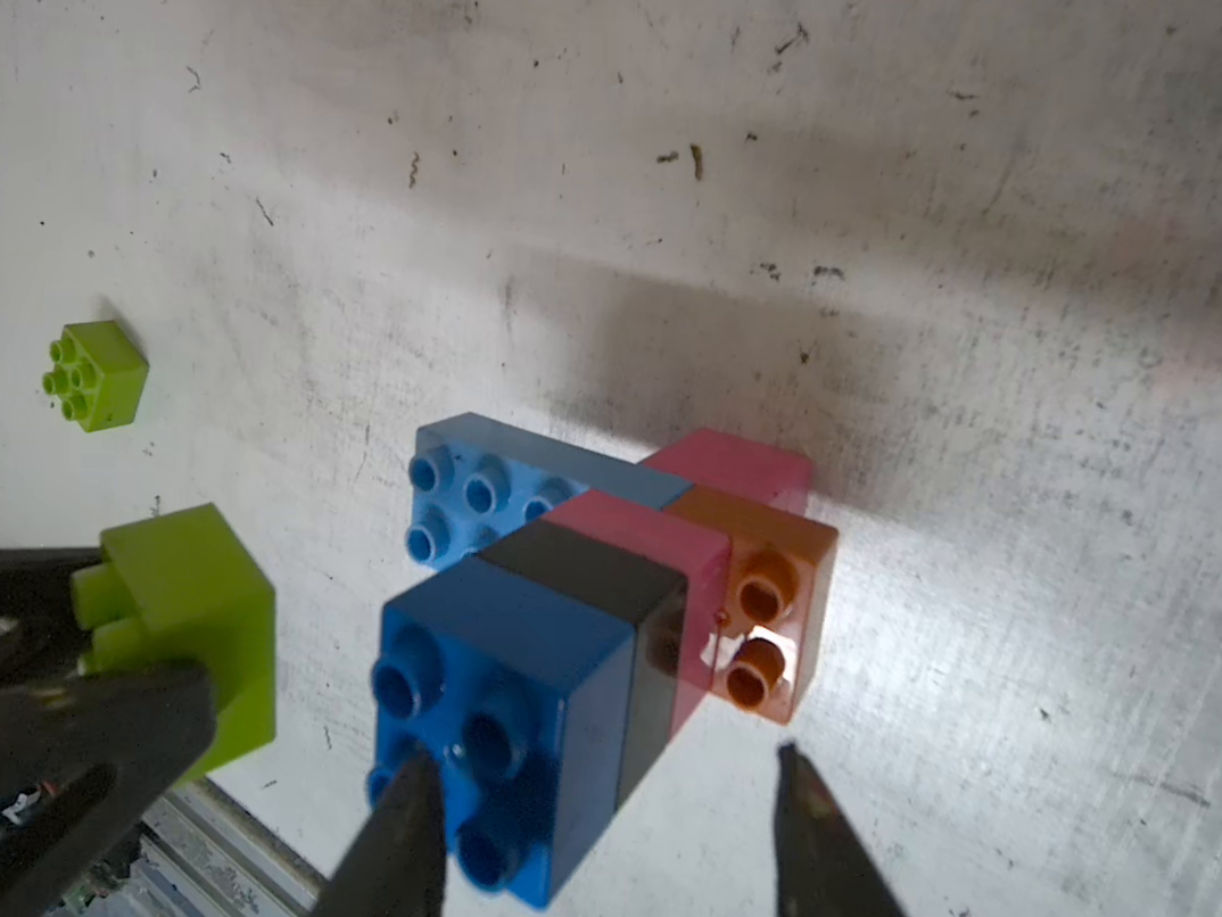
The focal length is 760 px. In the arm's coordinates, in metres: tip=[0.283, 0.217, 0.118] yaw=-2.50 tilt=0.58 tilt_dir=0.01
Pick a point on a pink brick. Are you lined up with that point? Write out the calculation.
Pink brick: at (731, 464)
Spot straight below the gripper: (744, 630)
Error right in the image ≈ -0.018 m
Error up in the image ≈ 0.018 m
Image right, in the arm's axes = (cos(yaw), sin(yaw)) = (cos(-2.50), sin(-2.50)) = (-0.801, -0.598)
Image up, in the arm's axes = (-sin(yaw), cos(yaw)) = (0.598, -0.801)
Move = error right × image right + error up × image up = -0.018 × (-0.801, -0.598) + 0.018 × (0.598, -0.801) = (0.025, -0.004) m
Target = tip + move = (0.283, 0.217) + (0.025, -0.004) = (0.308, 0.213) m
Distance to move = √(0.025² + (-0.004)²) = 0.025 m
Lined up (within 0.02 m)? 0.025 ≥ 0.02, so no
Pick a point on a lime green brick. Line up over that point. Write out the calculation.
Lime green brick: at (93, 383)
Spot straight below the gripper: (744, 630)
Error right in the image ≈ -0.287 m
Error up in the image ≈ 0.016 m
Image right, in the arm's axes = (cos(yaw), sin(yaw)) = (cos(-2.50), sin(-2.50)) = (-0.801, -0.598)
Image up, in the arm's axes = (-sin(yaw), cos(yaw)) = (0.598, -0.801)
Move = error right × image right + error up × image up = -0.287 × (-0.801, -0.598) + 0.016 × (0.598, -0.801) = (0.239, 0.159) m
Target = tip + move = (0.283, 0.217) + (0.239, 0.159) = (0.522, 0.376) m
Distance to move = √(0.239² + 0.159²) = 0.287 m
Lined up already (within 0.02 m)? 0.287 ≥ 0.02, so no
